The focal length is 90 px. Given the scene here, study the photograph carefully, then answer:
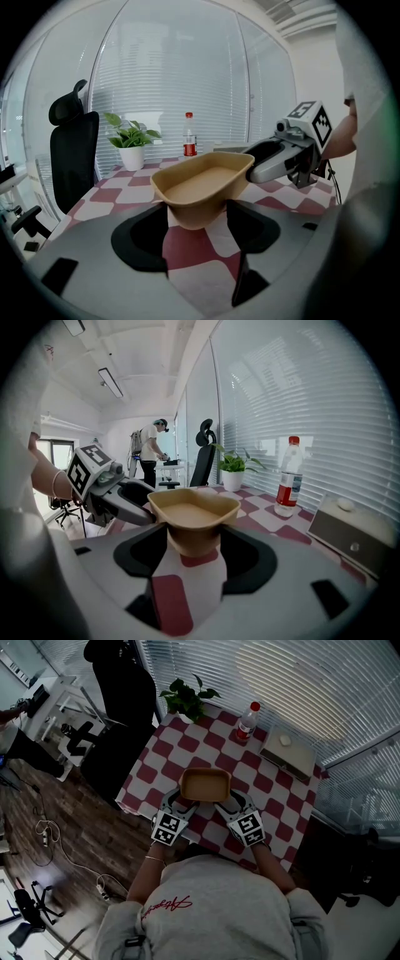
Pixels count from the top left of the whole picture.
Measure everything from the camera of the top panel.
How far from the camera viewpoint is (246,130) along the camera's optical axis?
67.0 cm

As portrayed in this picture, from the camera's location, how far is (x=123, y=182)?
241 millimetres

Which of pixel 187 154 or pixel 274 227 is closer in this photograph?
pixel 274 227

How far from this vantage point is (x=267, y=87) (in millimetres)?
658

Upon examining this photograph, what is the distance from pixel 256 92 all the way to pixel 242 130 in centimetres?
38.7

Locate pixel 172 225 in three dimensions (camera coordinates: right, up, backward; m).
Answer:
(-0.043, -0.107, -0.128)

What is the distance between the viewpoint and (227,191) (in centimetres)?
9.6

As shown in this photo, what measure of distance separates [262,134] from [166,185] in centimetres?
89.8

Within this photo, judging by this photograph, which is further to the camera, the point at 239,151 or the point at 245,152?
the point at 239,151

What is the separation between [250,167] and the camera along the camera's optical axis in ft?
0.436

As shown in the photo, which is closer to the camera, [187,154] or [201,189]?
[201,189]

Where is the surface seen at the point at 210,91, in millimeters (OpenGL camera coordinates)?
(70, 423, -517)

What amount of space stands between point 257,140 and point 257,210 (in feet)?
2.743

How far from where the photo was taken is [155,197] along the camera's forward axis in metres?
0.194

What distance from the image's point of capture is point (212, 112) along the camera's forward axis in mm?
557

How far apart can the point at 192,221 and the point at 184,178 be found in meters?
0.072

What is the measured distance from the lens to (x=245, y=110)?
2.067 feet
